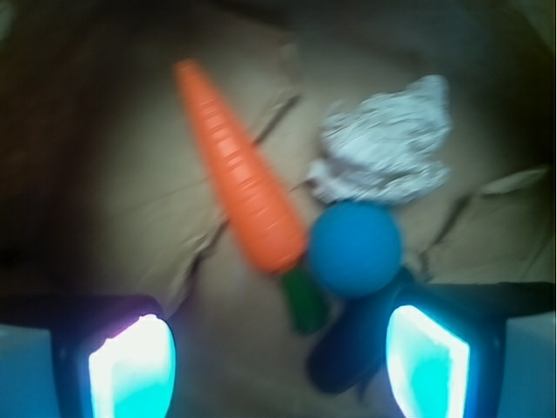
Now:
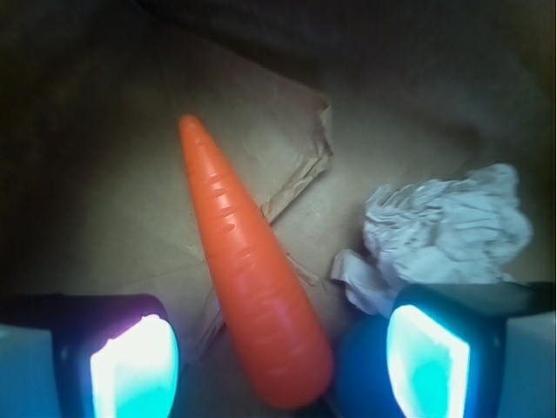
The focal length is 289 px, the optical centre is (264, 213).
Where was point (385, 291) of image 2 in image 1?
[343, 179]
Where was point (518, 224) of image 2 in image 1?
[442, 116]
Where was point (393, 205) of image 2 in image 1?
[346, 114]
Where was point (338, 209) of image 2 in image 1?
[309, 128]
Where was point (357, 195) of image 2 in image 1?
[323, 115]
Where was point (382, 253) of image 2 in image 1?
[336, 147]
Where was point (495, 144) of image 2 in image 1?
[435, 63]
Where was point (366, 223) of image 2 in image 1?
[327, 131]
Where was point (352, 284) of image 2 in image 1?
[320, 180]
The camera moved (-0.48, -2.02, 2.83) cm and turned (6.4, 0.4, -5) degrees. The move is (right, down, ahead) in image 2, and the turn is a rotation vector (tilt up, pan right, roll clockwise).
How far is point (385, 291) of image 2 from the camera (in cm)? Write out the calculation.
In image 1: (343, 179)
Lens distortion: small
Without the rotation = (343, 179) rotated by (-6.4, -0.4, 5) degrees = (342, 218)
Shift in y = 218 − 291 = -73 px
Pixels from centre = 218 − 213 = 5 px
Depth = (focal length × move down − pixels from centre × move ahead) ÷ shift = (289 × (-2.02) − 5 × 2.83) ÷ (-73) = (-583.78 − 14.15) ÷ (-73) = -597.93 ÷ (-73) = 8.2 cm
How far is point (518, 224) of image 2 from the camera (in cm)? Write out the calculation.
In image 1: (442, 116)
Lens distortion: too large to triangulate
Estimated depth ≈ 7.2 cm
